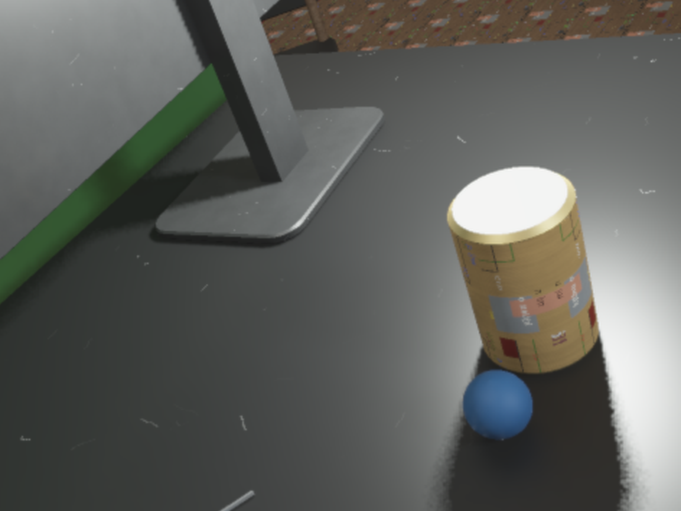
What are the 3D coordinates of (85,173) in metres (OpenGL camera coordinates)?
(-0.192, 0.062, -0.651)

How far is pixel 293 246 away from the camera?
0.748 meters

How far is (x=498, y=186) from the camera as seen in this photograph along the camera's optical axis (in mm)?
524

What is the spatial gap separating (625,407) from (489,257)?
11.7 cm

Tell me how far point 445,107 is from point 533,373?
0.391 metres

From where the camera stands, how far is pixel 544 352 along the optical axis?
0.530m

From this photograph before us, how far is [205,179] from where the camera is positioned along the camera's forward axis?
878mm

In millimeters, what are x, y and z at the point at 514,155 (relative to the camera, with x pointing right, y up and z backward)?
(150, 86, -757)

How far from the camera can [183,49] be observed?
29.06 inches

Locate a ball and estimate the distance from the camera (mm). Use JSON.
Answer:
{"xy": [497, 404], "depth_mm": 490}

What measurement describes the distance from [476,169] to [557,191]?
0.258 metres

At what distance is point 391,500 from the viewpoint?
1.645 ft

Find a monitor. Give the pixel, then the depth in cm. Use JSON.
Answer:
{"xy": [84, 57], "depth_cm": 64.5}

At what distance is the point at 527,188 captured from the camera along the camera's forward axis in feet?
1.686

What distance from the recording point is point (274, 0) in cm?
84.6

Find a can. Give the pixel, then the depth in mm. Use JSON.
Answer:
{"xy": [525, 269], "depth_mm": 494}
